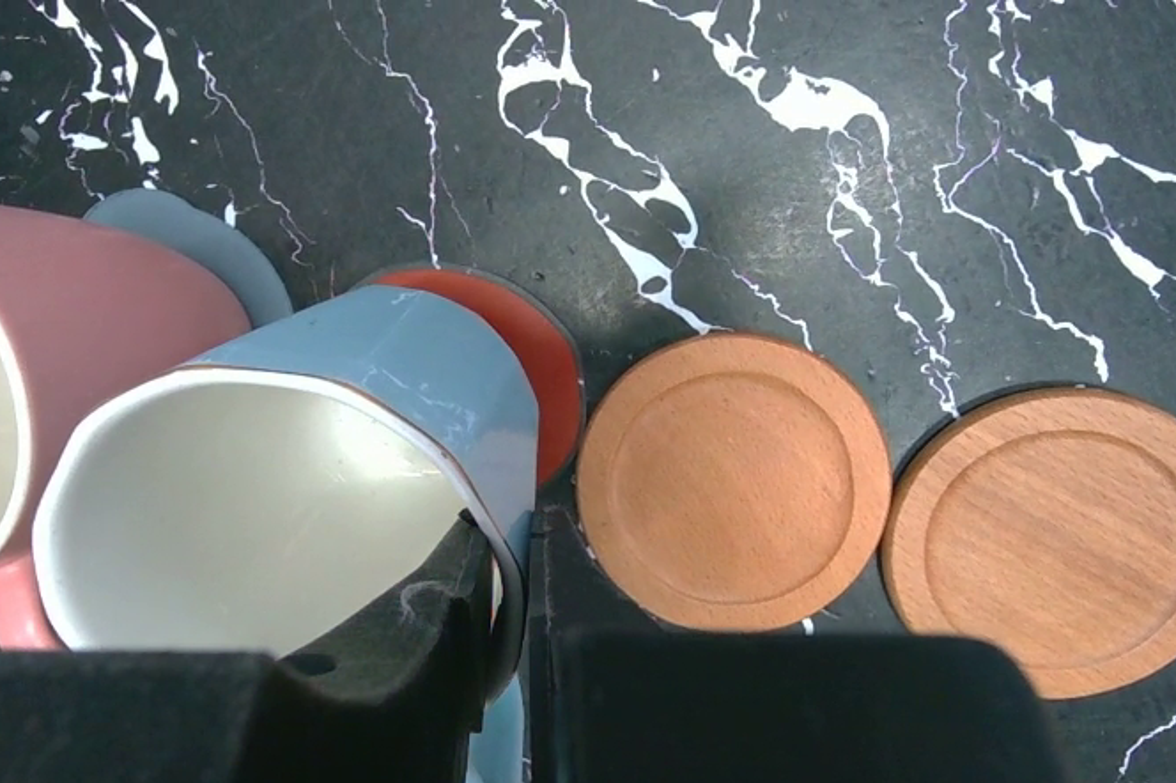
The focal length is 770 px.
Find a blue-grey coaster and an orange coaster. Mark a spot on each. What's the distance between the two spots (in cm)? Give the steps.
Blue-grey coaster: pixel (146, 213), depth ≈ 24.1 cm
Orange coaster: pixel (735, 459), depth ≈ 22.1 cm
Offset in the image plane ≈ 19.7 cm
Depth offset = 24.1 - 22.1 = 2.0 cm
Distance = √(offset in the image plane² + depth offset²) = √(19.7² + 2.0²) = 19.8 cm
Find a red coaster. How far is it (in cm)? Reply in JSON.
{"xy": [486, 293], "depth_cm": 22.8}
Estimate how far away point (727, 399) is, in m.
0.218
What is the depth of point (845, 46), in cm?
20.0
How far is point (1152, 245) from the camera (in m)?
0.198
